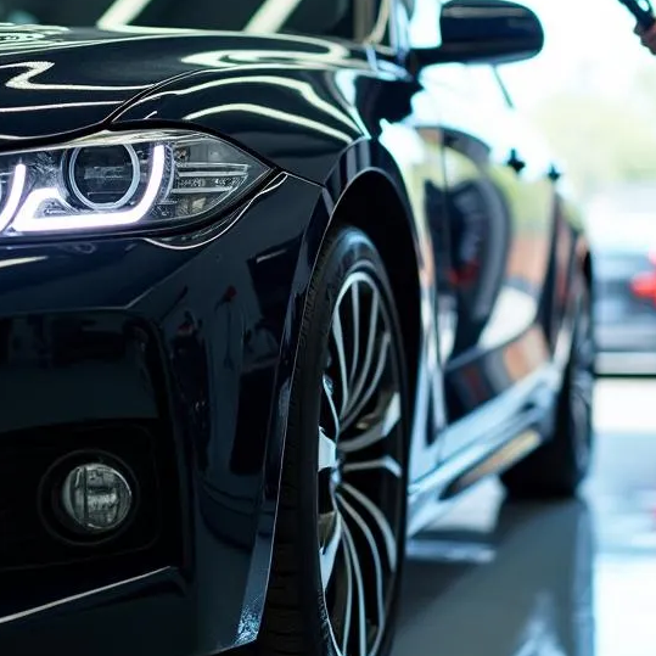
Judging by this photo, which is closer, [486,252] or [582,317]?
[486,252]

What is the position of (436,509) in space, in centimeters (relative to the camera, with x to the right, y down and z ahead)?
(19, 31, 256)

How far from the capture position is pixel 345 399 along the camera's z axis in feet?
6.53

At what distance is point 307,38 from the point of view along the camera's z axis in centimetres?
225

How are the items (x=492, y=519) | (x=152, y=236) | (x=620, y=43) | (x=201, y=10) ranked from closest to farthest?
(x=152, y=236), (x=201, y=10), (x=620, y=43), (x=492, y=519)

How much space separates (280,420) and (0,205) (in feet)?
1.30

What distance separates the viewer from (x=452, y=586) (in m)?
3.11

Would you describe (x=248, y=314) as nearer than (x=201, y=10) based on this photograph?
Yes

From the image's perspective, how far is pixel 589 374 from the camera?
14.7 feet

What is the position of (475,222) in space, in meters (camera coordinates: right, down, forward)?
(0.28, -0.20, 2.75)

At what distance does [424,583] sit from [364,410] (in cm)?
110

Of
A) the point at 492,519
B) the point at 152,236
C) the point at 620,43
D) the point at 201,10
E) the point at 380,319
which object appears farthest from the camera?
the point at 492,519

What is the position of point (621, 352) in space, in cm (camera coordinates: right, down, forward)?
(180, 15, 902)

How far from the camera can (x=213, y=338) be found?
5.15 feet

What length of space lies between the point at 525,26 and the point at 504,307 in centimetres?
68

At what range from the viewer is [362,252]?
1996mm

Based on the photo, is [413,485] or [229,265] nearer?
[229,265]

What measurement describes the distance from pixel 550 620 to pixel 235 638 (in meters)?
1.27

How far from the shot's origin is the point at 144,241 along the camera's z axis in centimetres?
155

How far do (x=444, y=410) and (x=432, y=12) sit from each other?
3.12 feet

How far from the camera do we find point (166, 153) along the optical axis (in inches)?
63.3

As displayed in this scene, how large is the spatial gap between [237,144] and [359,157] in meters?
0.31

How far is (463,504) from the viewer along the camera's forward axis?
4.21 metres
